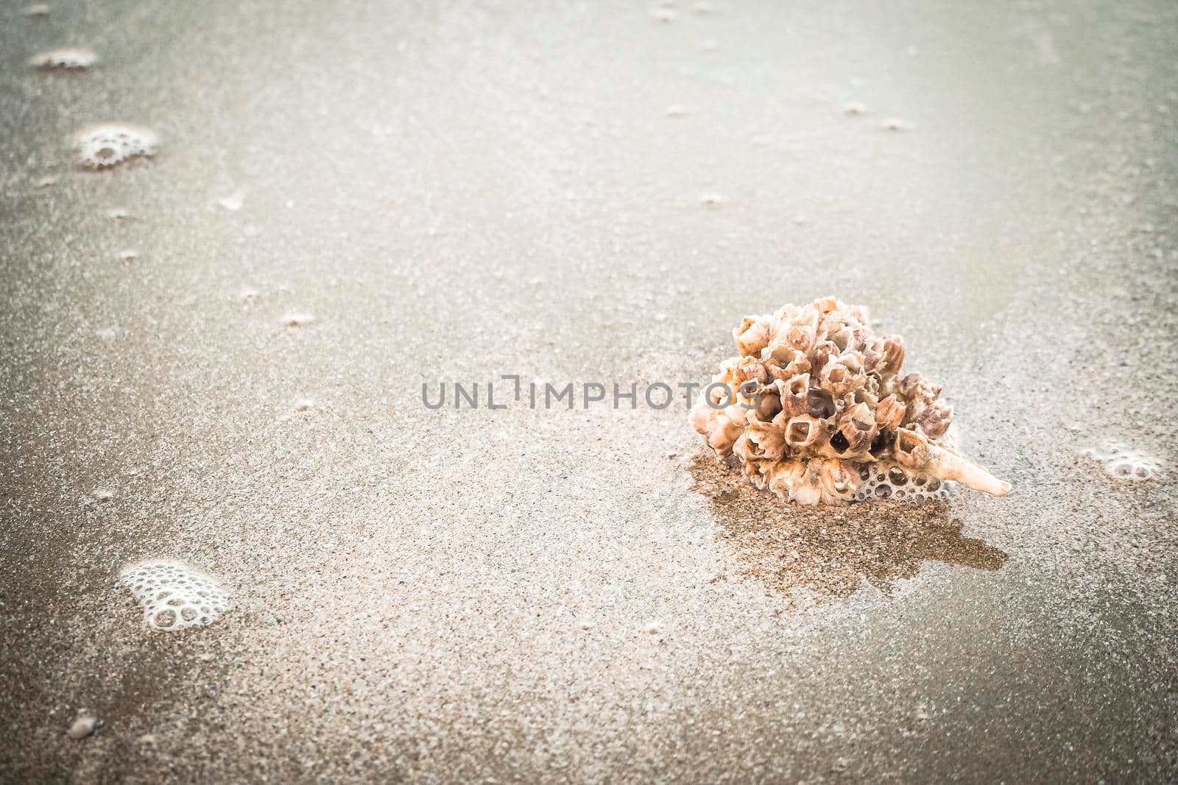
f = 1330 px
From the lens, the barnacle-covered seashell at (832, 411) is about 12.5 in away.
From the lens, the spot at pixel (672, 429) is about 13.9 in away.
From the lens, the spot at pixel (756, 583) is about 12.3 in away.
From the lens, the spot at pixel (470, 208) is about 16.8 in away.
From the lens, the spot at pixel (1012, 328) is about 15.2 in away.
